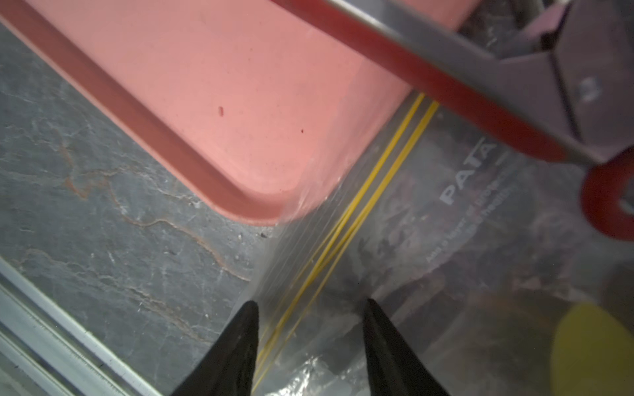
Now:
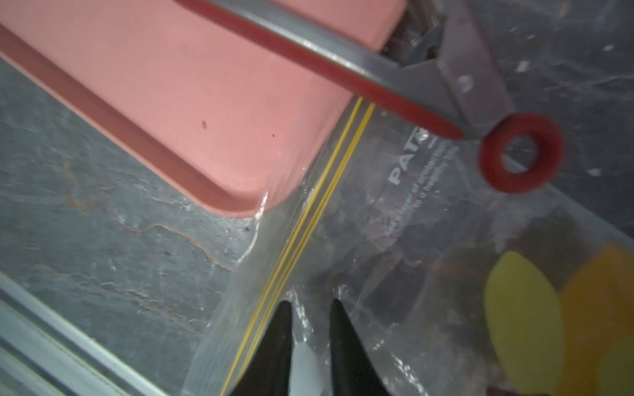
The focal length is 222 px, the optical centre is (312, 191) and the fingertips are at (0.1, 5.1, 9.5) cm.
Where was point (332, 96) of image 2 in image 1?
[384, 89]
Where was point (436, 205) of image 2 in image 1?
[493, 232]
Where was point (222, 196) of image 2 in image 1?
[236, 197]
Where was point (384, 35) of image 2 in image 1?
[461, 13]
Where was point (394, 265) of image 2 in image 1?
[431, 295]
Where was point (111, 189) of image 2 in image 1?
[112, 175]
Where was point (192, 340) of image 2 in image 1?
[194, 346]
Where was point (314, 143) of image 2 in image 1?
[355, 146]
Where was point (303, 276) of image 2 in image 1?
[325, 295]
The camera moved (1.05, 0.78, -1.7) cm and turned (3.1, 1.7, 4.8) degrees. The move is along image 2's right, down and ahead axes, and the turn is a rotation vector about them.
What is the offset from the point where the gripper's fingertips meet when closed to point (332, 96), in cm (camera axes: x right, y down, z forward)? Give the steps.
Same point in image 1: (384, 89)
Lens distortion: small
Without the rotation = (384, 89) rotated by (-3.1, -1.7, -4.8) degrees = (367, 99)
Shift in x = 367 - 332 = 35 px
Pixels from centre = 367 - 312 = 55 px
Depth = (focal length * move right - pixels from centre * move ahead) / shift = (222 * 1.05 - 55 * (-1.7)) / 35 = (233.1 - (-93.5)) / 35 = 326.6 / 35 = 9.3 cm
Right of the camera: about 0.8 cm
Down from the camera: about -3.7 cm
From the fingertips = (right, down, depth) - fingertips = (0.8, -3.7, 9.3) - (0.1, 5.1, 9.5) = (0.7, -8.8, -0.2) cm
If I closed now, would that point be between the fingertips? no
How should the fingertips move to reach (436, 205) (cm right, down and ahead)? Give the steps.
Same point in image 1: (493, 232)
Lens distortion: small
Without the rotation = (493, 232) rotated by (-3.1, -1.7, -4.8) degrees = (487, 229)
Shift in x = 487 - 436 = 51 px
Pixels from centre = 487 - 312 = 175 px
Depth = (focal length * move right - pixels from centre * move ahead) / shift = (222 * 1.05 - 175 * (-1.7)) / 51 = (233.1 - (-297.5)) / 51 = 530.6 / 51 = 10.4 cm
Right of the camera = (x - centre x) * depth / focal length = (436 - 312) * 10.4 / 222 = 5.8 cm
Down from the camera = (y - centre y) * depth / focal length = (205 - 191) * 10.4 / 222 = 0.7 cm
From the fingertips = (right, down, depth) - fingertips = (5.8, 0.7, 10.4) - (0.1, 5.1, 9.5) = (5.7, -4.4, 0.9) cm
If I closed now, would that point be between the fingertips? no
